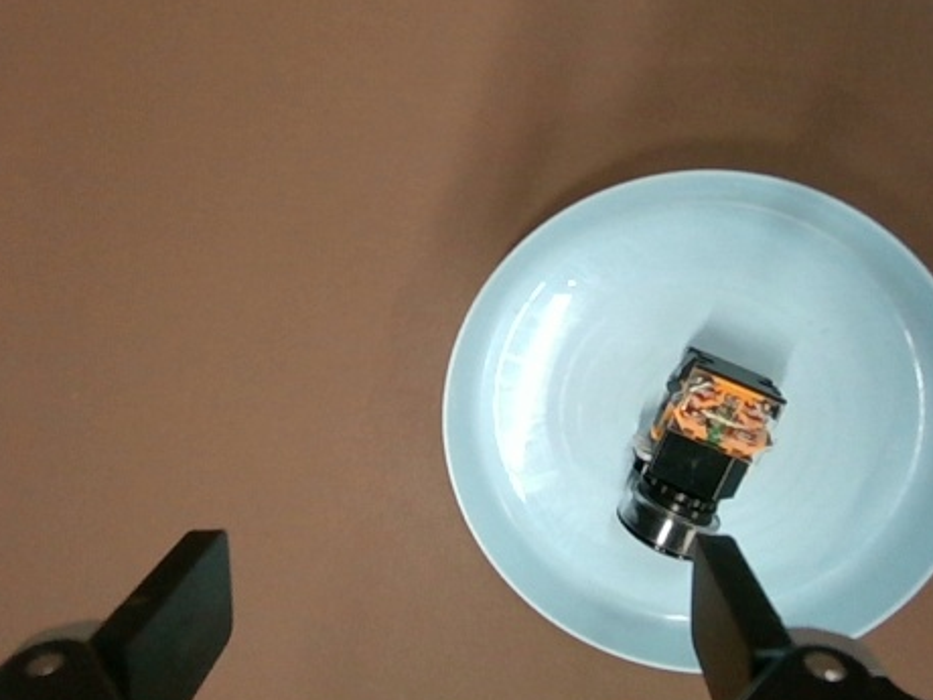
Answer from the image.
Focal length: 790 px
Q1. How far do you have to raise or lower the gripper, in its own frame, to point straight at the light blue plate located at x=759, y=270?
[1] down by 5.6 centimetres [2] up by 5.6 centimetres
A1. 2

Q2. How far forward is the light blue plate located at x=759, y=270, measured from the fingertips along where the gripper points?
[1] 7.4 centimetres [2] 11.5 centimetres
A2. 2

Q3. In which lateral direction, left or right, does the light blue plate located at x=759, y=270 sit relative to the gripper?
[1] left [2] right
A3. 2

